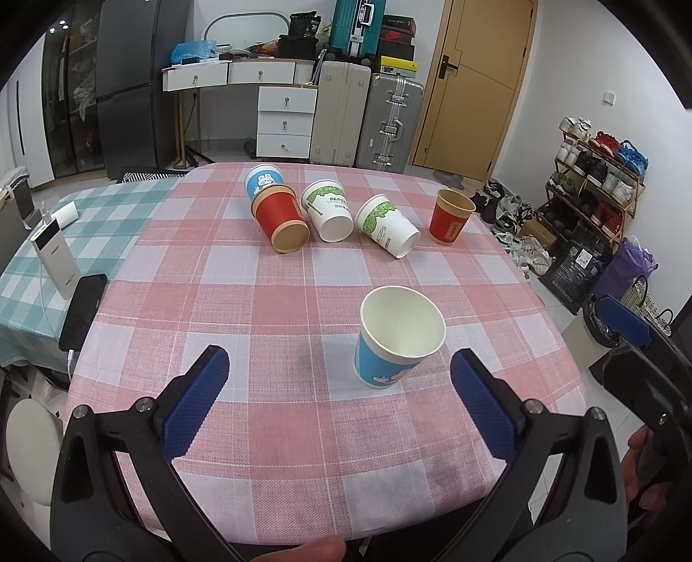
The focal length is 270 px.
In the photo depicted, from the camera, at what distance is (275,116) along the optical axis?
141.6 cm

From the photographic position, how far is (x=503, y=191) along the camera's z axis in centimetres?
209.3

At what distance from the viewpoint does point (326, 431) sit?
210mm

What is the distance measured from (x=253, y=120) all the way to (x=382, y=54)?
111.7 centimetres

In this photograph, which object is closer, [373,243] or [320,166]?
[373,243]

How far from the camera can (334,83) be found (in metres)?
1.30

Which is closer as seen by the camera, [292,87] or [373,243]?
[373,243]

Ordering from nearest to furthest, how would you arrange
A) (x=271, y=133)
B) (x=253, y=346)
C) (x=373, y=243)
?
(x=253, y=346) → (x=373, y=243) → (x=271, y=133)

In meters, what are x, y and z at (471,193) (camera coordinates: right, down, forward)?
(1.167, -0.699, 2.076)

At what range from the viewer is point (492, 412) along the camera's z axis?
73 millimetres

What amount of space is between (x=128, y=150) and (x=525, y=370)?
2.25m

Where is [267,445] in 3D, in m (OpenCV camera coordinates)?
(-0.063, 0.152, 0.190)

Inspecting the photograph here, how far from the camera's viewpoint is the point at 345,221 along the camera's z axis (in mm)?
389

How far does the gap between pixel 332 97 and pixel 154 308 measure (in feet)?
5.14

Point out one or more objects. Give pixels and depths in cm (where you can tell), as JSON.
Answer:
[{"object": "blue cup", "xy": [396, 340], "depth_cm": 24.9}, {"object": "dark phone", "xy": [84, 311]}, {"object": "dark refrigerator", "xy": [126, 82]}, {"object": "wooden door", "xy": [475, 82], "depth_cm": 170.1}, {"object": "loaded shoe rack", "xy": [596, 172]}, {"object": "red cup", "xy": [281, 220], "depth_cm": 34.8}]

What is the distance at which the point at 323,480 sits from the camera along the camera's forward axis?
0.573ft

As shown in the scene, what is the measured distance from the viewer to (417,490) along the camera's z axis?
17.3 cm

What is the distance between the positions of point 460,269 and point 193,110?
87.17 inches
